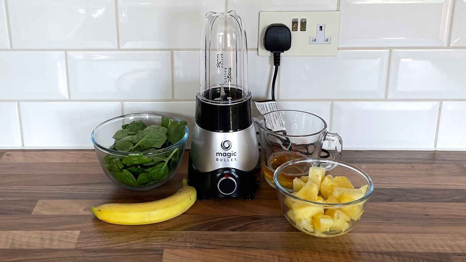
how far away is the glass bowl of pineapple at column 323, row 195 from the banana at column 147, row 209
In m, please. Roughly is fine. around 0.26 m
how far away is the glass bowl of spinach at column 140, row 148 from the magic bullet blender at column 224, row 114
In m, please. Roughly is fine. around 0.15 m
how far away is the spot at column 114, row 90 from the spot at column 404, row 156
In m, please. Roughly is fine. around 0.53 m
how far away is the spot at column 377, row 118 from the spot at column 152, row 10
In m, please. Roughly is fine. around 0.44 m
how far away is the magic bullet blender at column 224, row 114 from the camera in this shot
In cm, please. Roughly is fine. around 99 cm
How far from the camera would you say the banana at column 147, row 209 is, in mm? around 976 mm
